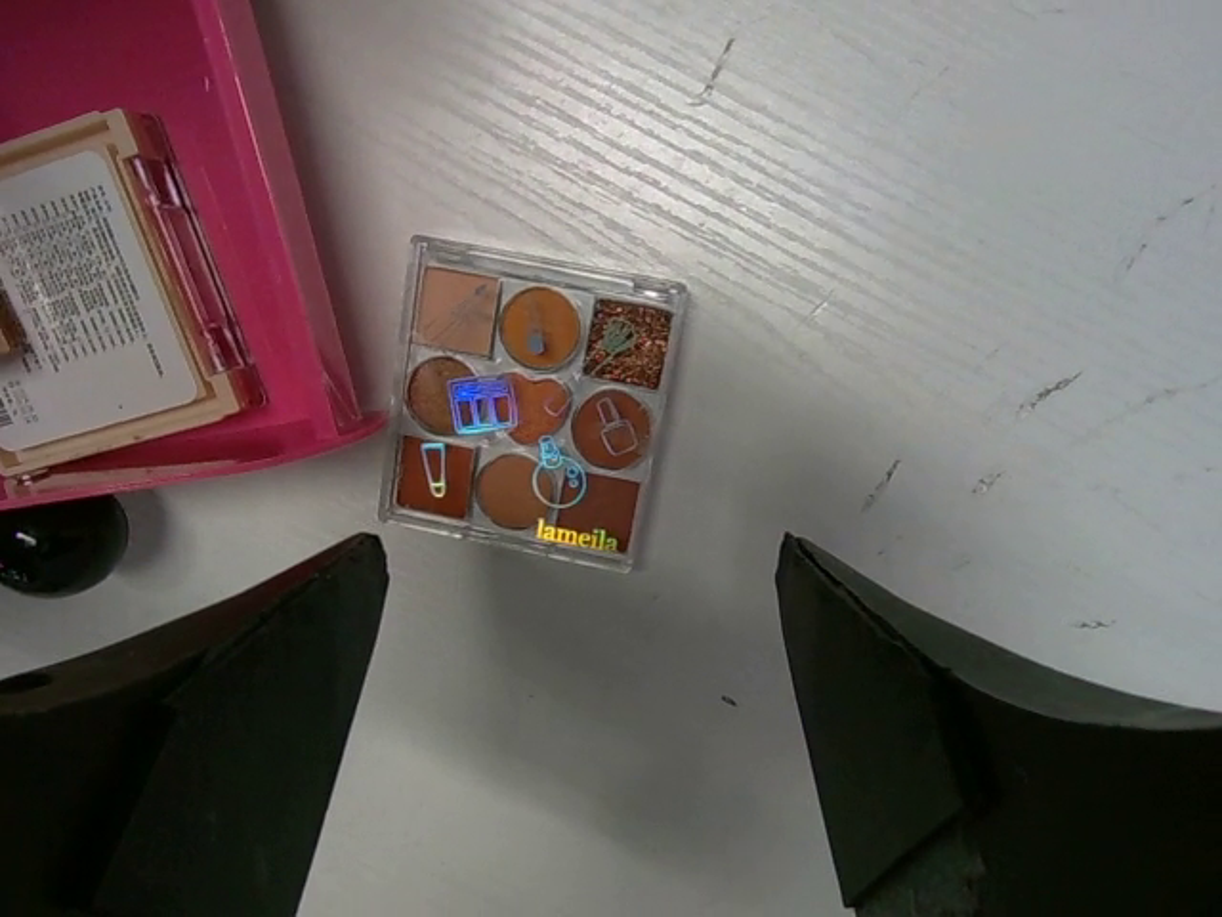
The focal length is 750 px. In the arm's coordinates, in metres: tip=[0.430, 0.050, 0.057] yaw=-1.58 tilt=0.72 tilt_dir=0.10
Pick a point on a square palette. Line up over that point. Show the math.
Square palette: at (537, 371)
Spot straight below the gripper: (602, 508)
Gap right in the picture ~ -0.015 m
Gap up in the picture ~ 0.034 m
Picture right, in the arm's axes = (cos(yaw), sin(yaw)) = (cos(-1.58), sin(-1.58)) = (-0.009, -1.000)
Picture up, in the arm's axes = (-sin(yaw), cos(yaw)) = (1.000, -0.009)
Move = gap right * picture right + gap up * picture up = -0.015 * (-0.009, -1.000) + 0.034 * (1.000, -0.009) = (0.034, 0.015) m
Target = tip + move = (0.430, 0.050) + (0.034, 0.015) = (0.464, 0.065) m
Distance to move = sqrt(0.034**2 + 0.015**2) = 0.037 m
Lined up before moving (within 0.02 m)? 0.037 >= 0.02, so no
